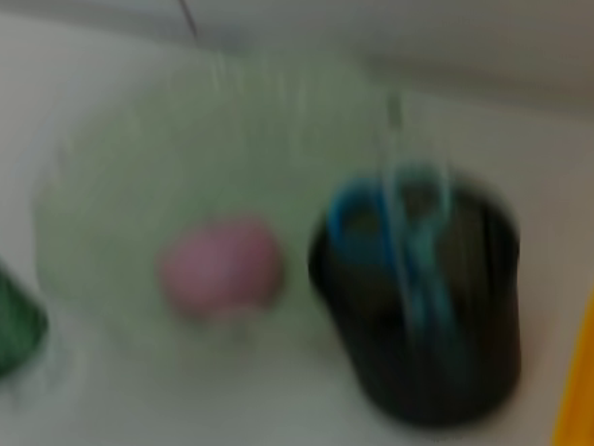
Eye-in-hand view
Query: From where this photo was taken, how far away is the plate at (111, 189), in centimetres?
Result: 48.1cm.
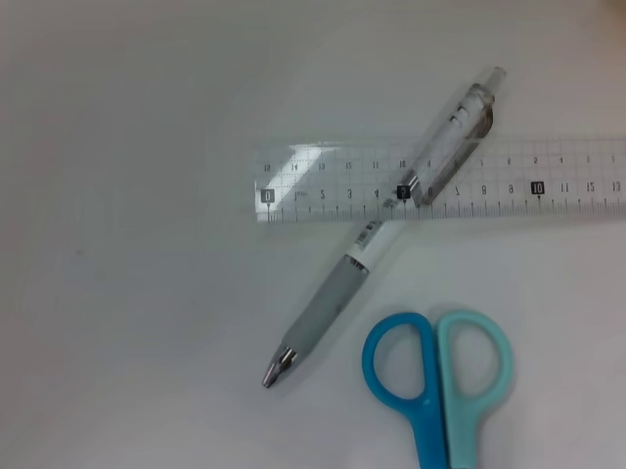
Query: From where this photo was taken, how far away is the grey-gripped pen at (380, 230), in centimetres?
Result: 22.3cm.
